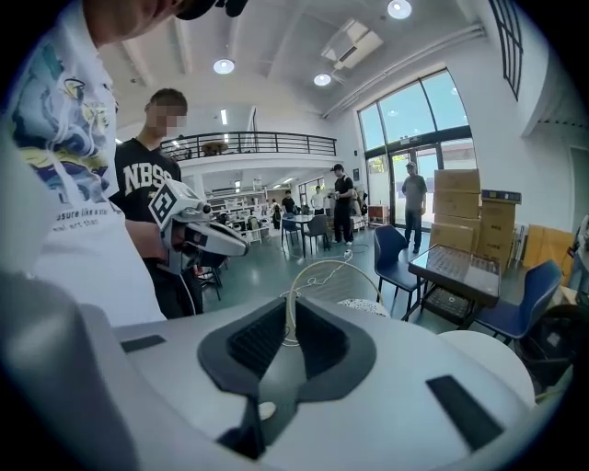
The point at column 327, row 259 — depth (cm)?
256.8 centimeters
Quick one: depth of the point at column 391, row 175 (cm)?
372.3 centimeters
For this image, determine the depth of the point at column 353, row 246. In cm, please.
298.5 centimeters
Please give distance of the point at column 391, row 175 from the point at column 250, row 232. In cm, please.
482.9 centimeters
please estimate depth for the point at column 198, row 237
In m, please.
0.196 meters
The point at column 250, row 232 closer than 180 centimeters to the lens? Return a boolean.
false
